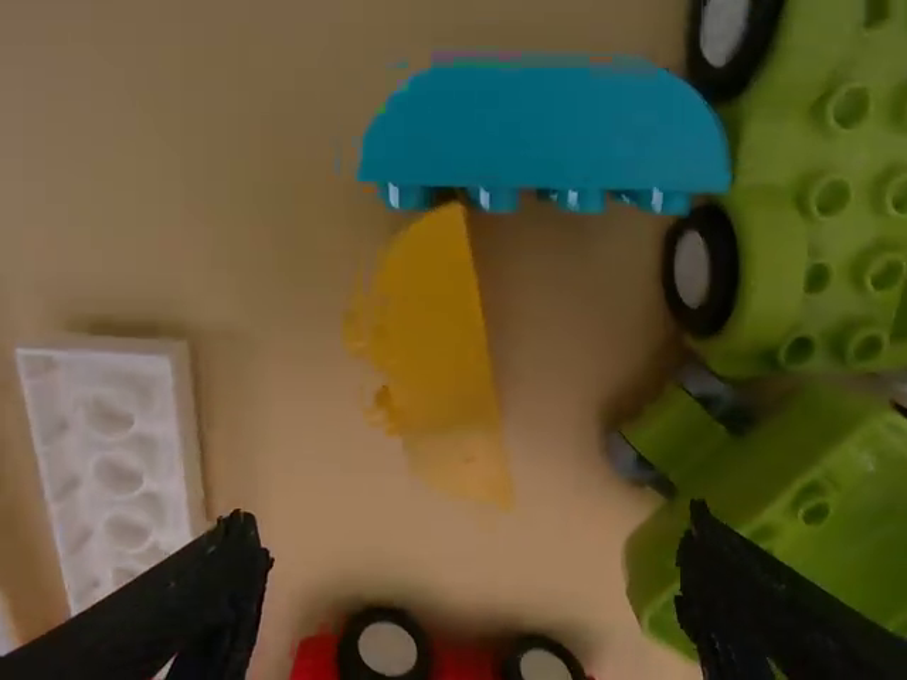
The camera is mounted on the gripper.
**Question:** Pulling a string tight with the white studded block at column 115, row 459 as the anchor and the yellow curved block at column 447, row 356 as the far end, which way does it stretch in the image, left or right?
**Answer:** right

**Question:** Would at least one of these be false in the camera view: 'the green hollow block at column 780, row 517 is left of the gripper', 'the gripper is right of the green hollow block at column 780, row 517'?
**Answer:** yes

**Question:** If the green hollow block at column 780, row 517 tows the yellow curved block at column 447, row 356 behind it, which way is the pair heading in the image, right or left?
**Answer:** right

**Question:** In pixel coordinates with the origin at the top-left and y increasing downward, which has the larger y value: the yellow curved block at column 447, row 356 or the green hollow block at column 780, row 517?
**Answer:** the green hollow block

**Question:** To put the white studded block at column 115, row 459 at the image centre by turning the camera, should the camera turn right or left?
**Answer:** left

